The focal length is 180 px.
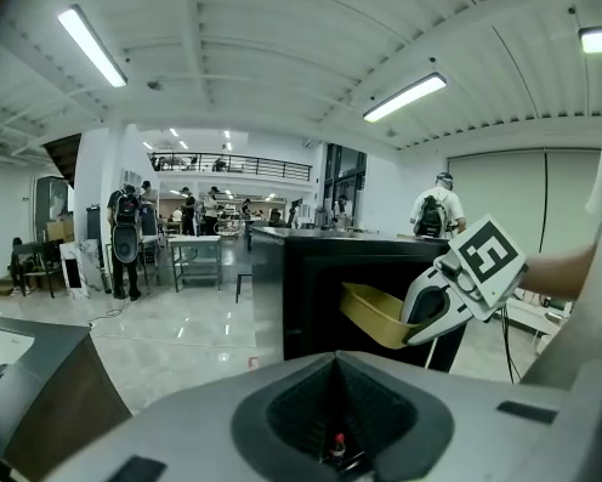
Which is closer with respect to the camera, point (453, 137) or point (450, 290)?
point (450, 290)

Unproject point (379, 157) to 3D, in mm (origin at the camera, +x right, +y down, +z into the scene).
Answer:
(1685, -1933, 3734)

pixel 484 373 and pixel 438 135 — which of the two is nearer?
pixel 484 373

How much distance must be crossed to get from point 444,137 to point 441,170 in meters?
0.67

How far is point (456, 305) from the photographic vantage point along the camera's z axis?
17.3cm

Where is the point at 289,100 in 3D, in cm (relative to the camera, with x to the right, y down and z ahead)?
(-25.5, -223.1, 261.4)

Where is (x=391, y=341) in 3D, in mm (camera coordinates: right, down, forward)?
(125, 143, 214)

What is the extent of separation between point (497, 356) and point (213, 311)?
11.179 ft

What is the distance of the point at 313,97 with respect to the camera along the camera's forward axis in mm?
2497

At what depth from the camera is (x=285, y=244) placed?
0.20 m

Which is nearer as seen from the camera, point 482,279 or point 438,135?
point 482,279

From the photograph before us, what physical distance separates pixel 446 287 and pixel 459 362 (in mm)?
1922

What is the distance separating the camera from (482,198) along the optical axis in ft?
7.17

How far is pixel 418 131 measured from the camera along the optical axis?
9.102ft

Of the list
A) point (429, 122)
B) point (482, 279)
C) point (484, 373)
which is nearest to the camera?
point (482, 279)

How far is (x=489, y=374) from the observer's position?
2.807ft

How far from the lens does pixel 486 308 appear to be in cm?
14.1

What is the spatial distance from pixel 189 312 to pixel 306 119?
3589 millimetres

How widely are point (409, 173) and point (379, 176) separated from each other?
2.927ft

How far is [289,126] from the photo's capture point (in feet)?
10.34

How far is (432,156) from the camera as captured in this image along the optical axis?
292.3cm

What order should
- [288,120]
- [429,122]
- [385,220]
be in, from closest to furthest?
[429,122] < [288,120] < [385,220]

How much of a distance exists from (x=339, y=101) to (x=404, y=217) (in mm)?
2610
